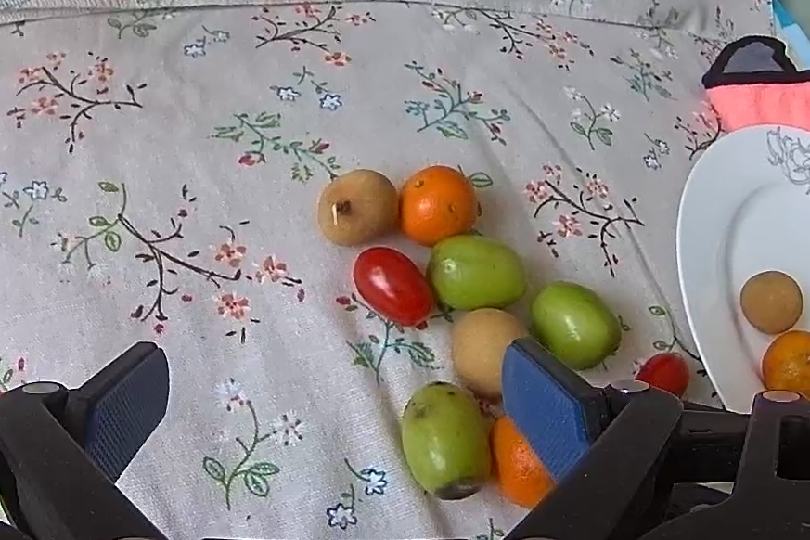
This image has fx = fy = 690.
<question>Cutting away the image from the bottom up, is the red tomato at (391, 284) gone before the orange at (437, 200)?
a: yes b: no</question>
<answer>a: yes</answer>
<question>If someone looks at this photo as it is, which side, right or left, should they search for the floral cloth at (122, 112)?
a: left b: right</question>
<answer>a: left</answer>
